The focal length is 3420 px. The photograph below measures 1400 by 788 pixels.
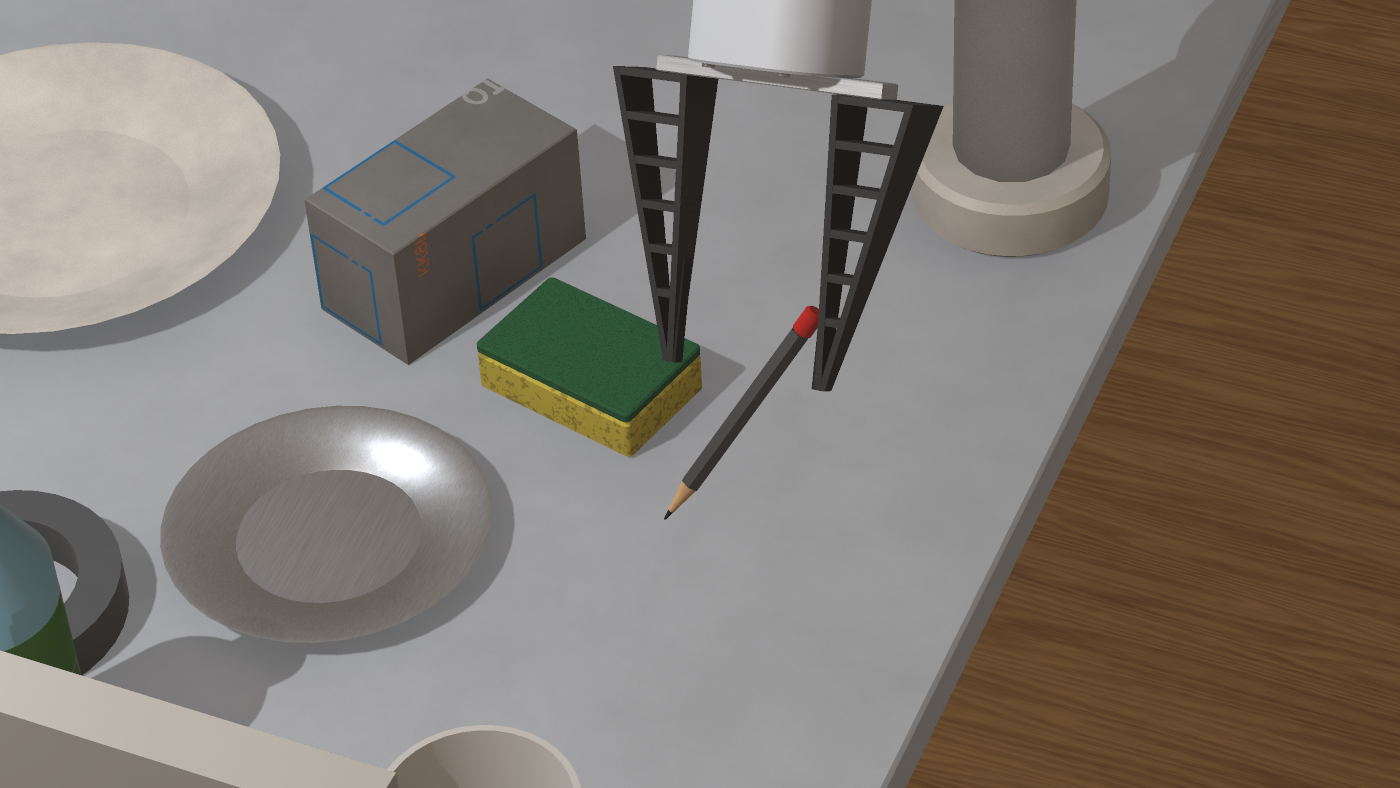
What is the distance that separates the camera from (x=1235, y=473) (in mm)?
2857

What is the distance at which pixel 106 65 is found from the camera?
186.7 cm

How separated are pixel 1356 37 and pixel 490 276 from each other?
1743 millimetres

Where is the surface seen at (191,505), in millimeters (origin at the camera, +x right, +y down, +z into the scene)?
(-242, 53, 1625)

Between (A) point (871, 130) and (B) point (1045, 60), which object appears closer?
(B) point (1045, 60)

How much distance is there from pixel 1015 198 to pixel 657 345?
0.672 feet

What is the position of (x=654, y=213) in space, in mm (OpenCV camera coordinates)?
(-17, -68, 1293)

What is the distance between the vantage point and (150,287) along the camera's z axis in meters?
1.739

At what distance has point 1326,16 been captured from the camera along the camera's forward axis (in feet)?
10.848

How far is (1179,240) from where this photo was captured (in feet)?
10.091

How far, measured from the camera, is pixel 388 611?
1570 millimetres

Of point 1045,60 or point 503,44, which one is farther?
point 503,44

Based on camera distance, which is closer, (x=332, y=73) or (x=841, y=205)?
(x=841, y=205)

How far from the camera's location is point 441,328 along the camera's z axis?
171.5 centimetres

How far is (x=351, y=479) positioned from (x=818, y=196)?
0.308m

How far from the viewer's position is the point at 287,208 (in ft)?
5.914

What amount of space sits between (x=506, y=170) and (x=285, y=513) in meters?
0.208
